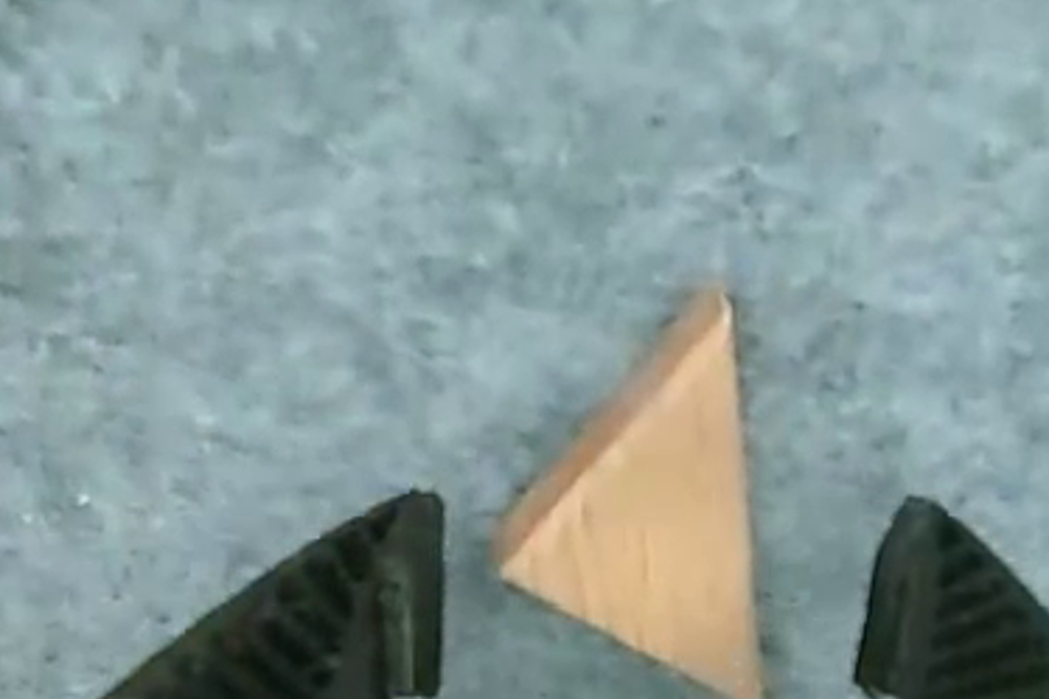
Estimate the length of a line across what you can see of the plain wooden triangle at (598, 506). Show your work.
Real span: about 2.5 cm
Edges: (503, 514), (746, 494)
Span in pixels = sqrt((746 - 503)^2 + (514 - 494)^2) = 244 px
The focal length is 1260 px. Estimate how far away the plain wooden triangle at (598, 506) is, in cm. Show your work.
Depth = focal length * real span / span in pixels = 1260 * 2.5 / 244 = 12.9 cm
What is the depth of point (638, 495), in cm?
12.0
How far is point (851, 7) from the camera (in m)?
0.11
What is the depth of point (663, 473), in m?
0.12
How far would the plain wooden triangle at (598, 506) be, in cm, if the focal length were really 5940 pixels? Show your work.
Depth = focal length * real span / span in pixels = 5940 * 2.5 / 244 = 60.9 cm
